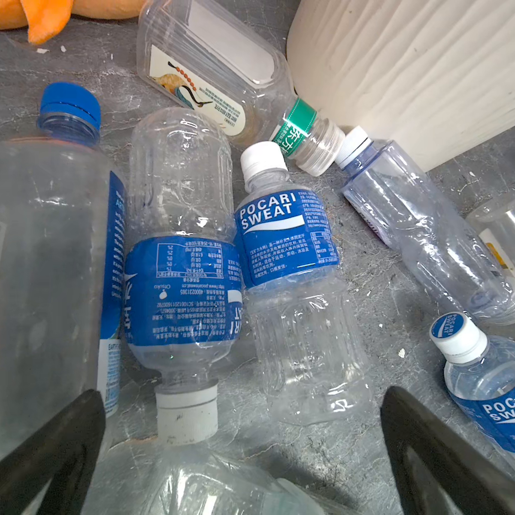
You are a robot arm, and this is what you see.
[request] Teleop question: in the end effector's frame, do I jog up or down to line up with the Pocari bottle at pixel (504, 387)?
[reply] Down.
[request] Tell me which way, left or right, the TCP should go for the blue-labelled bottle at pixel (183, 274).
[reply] Left.
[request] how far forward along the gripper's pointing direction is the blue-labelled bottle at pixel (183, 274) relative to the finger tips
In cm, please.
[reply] 5.5 centimetres.
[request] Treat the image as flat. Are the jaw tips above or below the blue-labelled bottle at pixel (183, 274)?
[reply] Below.
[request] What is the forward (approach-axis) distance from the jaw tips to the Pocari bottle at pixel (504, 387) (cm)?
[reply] 7.2 centimetres.
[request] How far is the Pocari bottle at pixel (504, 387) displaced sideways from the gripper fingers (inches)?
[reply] Right: 7.1 inches.
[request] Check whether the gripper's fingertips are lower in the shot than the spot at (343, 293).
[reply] Yes.
